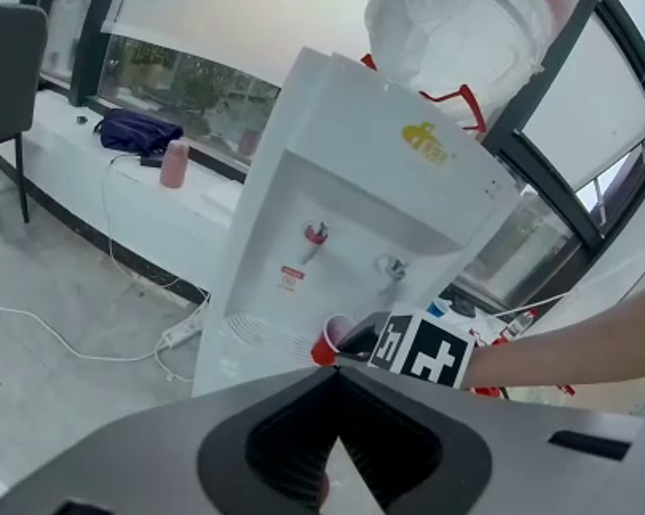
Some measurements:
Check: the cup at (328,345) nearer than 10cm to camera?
no
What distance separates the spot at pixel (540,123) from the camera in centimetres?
Its depth is about 67.3cm.
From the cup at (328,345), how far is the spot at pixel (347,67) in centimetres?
My estimate is 33.6cm.
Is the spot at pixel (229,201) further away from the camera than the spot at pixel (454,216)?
yes
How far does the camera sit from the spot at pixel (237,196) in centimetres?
Its depth is about 80.4cm.
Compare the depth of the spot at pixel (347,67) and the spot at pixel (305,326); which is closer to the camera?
The spot at pixel (347,67) is closer.
